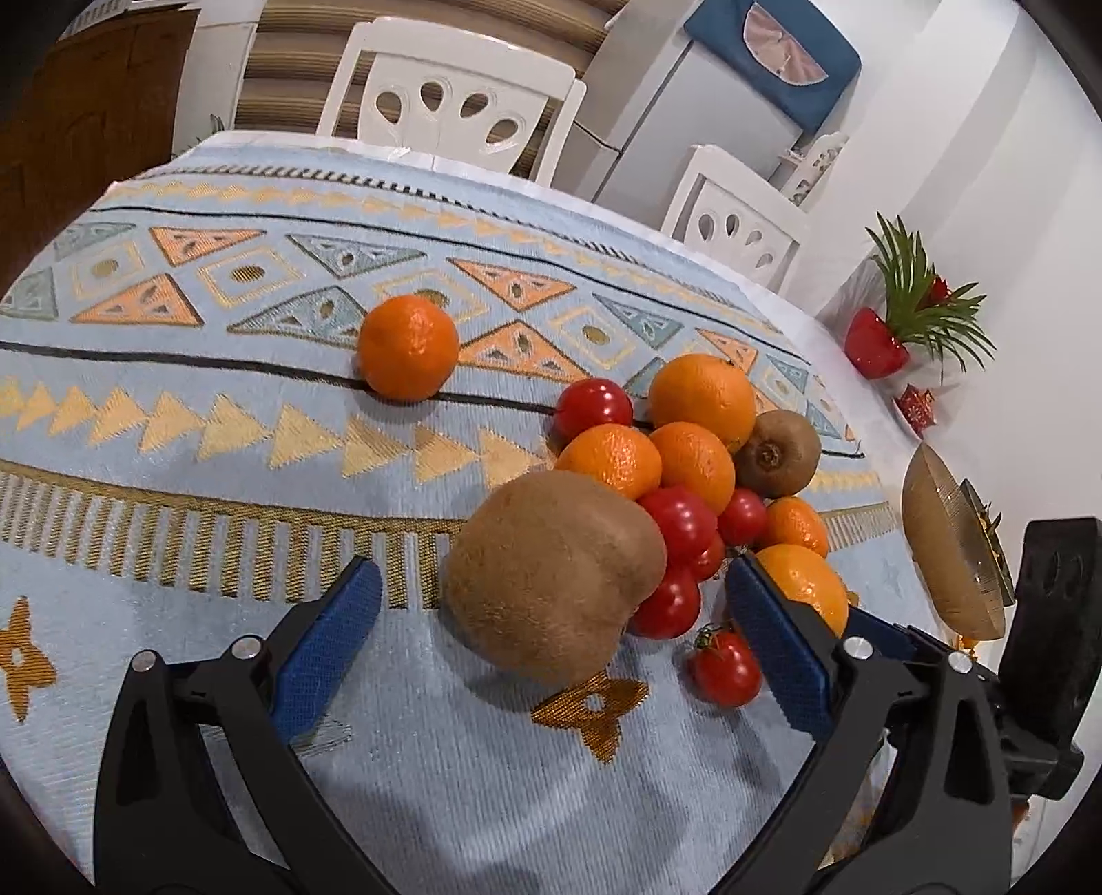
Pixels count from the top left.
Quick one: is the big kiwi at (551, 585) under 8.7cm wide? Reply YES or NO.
YES
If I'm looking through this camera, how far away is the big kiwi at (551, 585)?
Estimated at 9.6cm.
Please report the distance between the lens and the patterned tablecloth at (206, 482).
It's 10.4cm away.
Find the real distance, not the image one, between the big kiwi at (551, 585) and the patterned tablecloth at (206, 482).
Straight line: 11.3cm.
